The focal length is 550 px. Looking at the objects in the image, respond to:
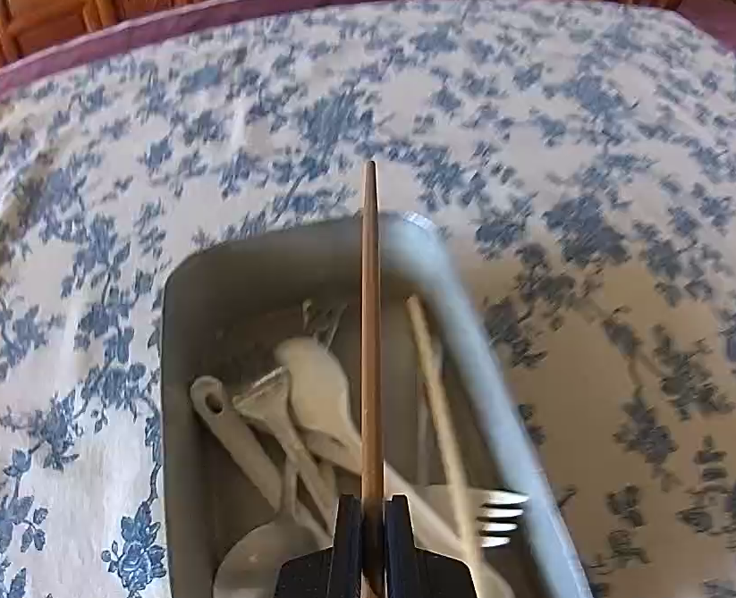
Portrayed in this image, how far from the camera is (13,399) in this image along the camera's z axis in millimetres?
259

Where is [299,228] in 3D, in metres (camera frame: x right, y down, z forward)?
(-0.032, -0.033, 0.252)

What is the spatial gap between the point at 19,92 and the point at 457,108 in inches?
21.27

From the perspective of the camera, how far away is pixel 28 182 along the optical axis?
40.6 centimetres

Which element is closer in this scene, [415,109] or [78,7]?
[415,109]

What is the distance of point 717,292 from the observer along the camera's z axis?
28.4 centimetres

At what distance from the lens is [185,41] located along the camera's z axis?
0.586m

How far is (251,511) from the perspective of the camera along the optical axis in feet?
0.695

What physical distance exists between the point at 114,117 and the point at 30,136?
101mm

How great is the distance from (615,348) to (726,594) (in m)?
0.135

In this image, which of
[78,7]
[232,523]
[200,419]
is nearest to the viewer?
[232,523]

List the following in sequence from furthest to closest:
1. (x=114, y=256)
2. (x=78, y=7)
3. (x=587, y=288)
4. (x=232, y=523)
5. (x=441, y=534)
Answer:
(x=78, y=7) → (x=114, y=256) → (x=587, y=288) → (x=232, y=523) → (x=441, y=534)

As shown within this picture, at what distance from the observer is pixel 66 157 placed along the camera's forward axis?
0.428m

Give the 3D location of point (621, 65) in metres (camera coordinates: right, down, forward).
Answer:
(0.262, -0.254, 0.500)

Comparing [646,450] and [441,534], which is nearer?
[441,534]

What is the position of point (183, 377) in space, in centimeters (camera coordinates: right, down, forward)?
(-7.7, 3.2, 22.0)

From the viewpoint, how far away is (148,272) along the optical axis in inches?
12.42

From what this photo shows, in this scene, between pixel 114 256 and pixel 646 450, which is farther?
pixel 114 256

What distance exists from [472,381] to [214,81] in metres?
0.407

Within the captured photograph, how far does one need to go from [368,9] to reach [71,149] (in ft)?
1.254

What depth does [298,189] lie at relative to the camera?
358 mm

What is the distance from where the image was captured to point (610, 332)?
0.267 m

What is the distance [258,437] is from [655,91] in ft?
1.586
